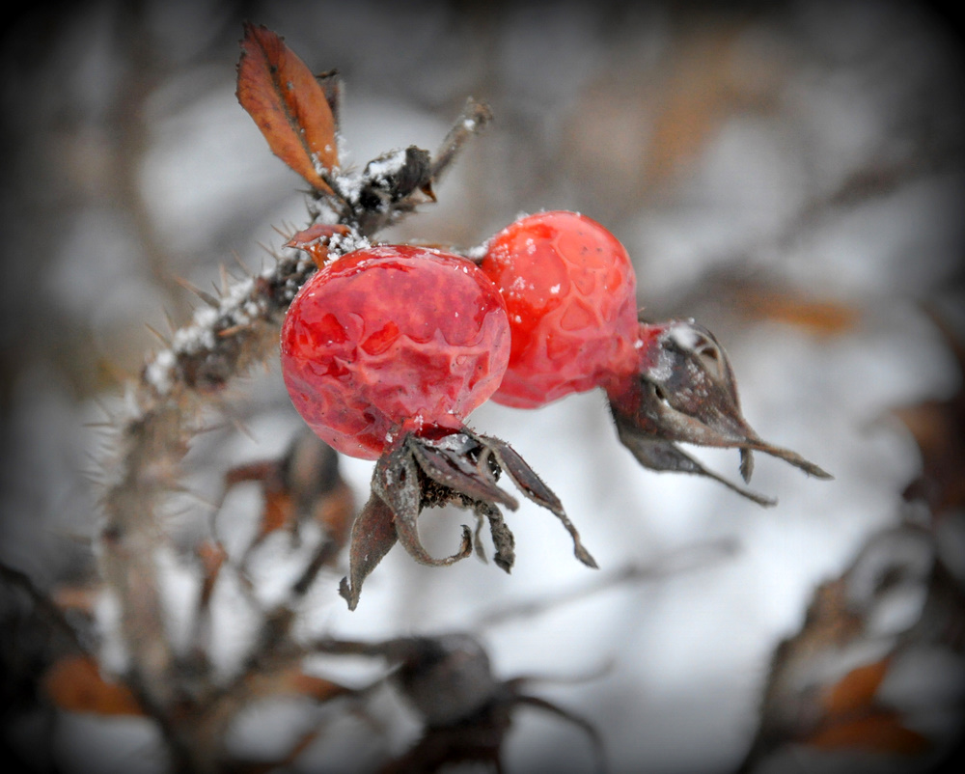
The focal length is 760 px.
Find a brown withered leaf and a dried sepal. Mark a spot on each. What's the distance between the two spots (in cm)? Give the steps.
Brown withered leaf: pixel (286, 104), depth ≈ 7.0 cm
Dried sepal: pixel (443, 485), depth ≈ 6.7 cm
Gap across the image ≈ 3.7 cm
Depth gap = 7.0 - 6.7 = 0.3 cm
Total distance = √(gap across the image² + depth gap²) = √(3.7² + 0.3²) = 3.7 cm
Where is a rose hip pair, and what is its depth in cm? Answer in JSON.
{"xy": [505, 350], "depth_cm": 6.9}
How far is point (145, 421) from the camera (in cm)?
9.1
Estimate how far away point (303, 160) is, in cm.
7.0
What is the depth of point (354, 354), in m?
0.07
